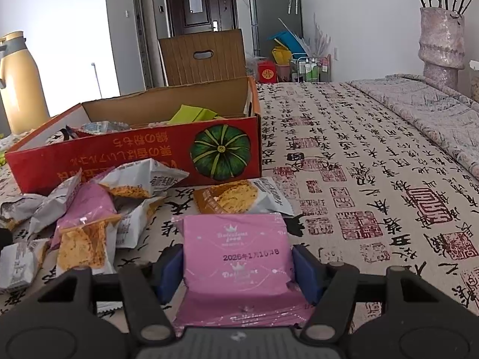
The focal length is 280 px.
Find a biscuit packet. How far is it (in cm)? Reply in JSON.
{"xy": [260, 195], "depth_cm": 23.1}
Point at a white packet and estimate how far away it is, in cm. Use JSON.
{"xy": [57, 202], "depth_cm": 21.5}
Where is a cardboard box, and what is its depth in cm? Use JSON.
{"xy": [193, 148], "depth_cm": 26.1}
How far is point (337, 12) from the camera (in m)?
1.516
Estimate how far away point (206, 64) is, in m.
1.182
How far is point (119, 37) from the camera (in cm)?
253.9
